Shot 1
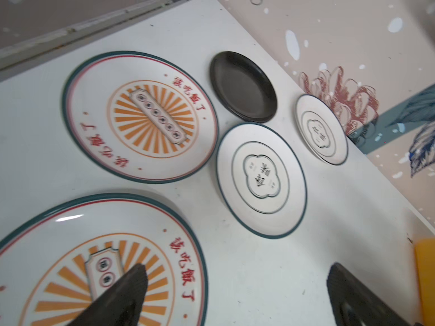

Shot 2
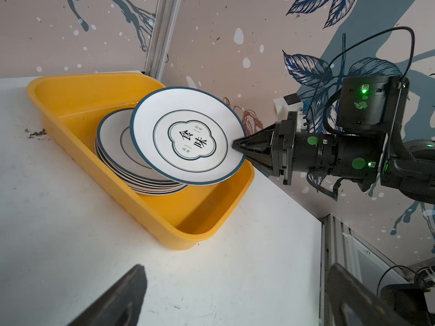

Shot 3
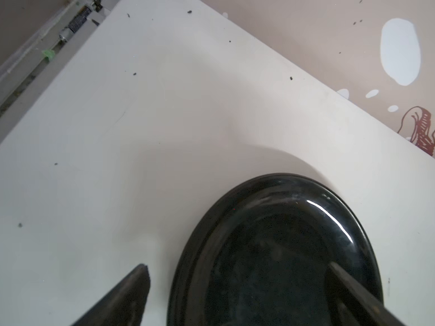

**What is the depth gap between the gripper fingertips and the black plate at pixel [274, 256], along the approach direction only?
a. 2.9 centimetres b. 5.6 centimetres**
a

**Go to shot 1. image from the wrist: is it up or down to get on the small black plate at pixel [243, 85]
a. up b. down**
a

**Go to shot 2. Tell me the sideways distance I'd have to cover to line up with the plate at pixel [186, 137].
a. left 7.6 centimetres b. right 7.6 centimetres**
a

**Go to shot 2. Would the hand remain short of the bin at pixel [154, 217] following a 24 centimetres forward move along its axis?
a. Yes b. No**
b

